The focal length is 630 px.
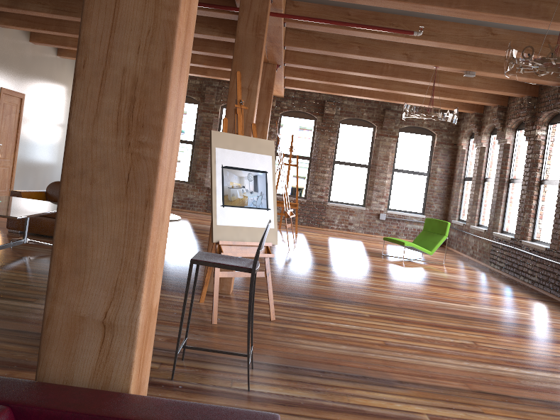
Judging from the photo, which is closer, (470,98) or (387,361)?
(387,361)

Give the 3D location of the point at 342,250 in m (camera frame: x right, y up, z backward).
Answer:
(1.15, -0.75, -11.58)

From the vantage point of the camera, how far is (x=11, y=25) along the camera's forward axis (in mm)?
10537

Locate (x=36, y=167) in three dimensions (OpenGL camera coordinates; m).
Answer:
(-5.15, 0.90, -13.29)

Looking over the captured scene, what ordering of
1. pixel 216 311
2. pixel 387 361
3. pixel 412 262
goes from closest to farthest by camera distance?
1. pixel 387 361
2. pixel 216 311
3. pixel 412 262

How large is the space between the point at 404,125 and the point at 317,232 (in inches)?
136

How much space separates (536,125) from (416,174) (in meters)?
5.26

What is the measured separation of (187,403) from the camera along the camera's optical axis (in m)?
1.84

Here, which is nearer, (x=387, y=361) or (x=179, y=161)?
(x=387, y=361)

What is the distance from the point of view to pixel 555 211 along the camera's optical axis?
9451 mm

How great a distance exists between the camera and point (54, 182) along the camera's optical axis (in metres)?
9.02

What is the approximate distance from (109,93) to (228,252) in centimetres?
349

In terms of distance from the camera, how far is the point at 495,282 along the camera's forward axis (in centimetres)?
999

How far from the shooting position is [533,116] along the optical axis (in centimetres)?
1058

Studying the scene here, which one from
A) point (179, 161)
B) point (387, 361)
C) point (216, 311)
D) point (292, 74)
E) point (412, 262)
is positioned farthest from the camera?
point (179, 161)

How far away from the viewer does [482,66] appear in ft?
29.8

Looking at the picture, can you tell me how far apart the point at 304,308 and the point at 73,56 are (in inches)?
381

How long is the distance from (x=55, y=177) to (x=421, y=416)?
40.9ft

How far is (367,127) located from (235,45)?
9.76 meters

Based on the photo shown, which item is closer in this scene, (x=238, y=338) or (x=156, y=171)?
(x=156, y=171)

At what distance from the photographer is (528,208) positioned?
1061cm

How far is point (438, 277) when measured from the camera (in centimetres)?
968

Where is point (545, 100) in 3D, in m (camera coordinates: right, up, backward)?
(4.35, 1.80, -10.21)
